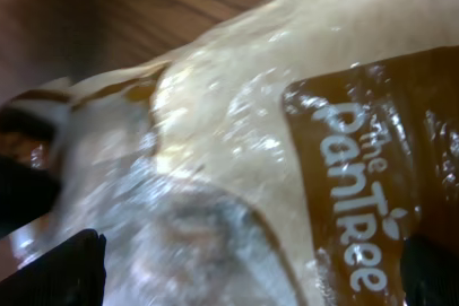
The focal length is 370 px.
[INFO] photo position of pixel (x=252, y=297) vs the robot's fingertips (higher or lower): lower
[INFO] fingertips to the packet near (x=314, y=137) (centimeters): 3.6
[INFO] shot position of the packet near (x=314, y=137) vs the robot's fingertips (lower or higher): higher
